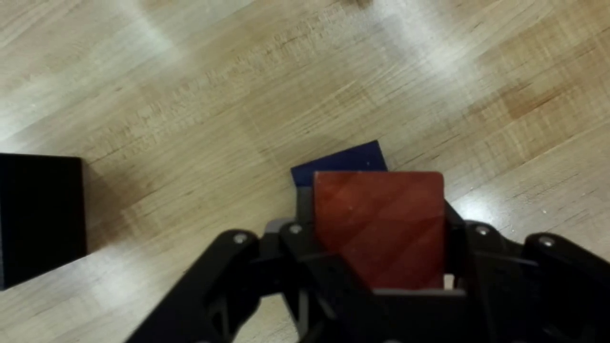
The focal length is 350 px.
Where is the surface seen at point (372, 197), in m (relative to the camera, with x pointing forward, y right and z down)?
(0.132, 0.025, 0.010)

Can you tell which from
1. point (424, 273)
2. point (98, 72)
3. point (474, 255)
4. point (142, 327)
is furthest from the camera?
point (98, 72)

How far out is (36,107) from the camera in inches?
9.16

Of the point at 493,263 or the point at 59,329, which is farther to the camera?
the point at 59,329

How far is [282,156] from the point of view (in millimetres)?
237

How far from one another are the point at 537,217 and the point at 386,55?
152mm

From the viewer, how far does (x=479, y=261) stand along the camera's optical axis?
0.323ft

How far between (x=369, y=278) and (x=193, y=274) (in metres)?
0.065

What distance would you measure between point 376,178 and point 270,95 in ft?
0.413

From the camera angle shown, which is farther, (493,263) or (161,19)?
(161,19)

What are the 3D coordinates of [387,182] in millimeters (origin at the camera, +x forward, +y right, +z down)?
(133, 31, 4)

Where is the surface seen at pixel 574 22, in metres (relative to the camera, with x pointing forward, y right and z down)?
(0.238, 0.183, -0.102)

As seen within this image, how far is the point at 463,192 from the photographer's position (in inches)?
9.42

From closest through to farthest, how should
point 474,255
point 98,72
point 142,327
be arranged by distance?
point 142,327
point 474,255
point 98,72

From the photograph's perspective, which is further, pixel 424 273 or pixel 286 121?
pixel 286 121

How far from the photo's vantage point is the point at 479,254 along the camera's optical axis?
4.03 inches

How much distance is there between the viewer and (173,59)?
234 millimetres

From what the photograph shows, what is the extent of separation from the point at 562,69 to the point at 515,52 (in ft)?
0.111

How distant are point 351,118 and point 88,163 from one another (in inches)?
7.06

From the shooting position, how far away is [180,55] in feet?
0.768

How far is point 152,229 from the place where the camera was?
236mm

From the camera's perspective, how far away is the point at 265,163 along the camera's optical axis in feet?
0.776

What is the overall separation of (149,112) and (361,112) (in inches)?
5.61
